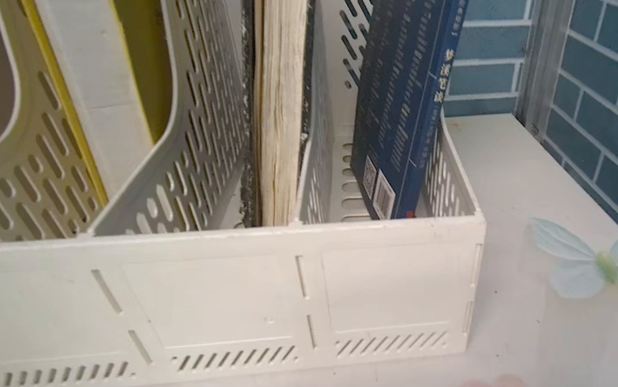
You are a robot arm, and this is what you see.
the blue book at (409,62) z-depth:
236 mm
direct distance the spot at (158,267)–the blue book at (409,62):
169 mm
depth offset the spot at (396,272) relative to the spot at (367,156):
-135 mm
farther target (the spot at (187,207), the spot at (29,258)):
The spot at (187,207)
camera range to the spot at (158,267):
184 mm
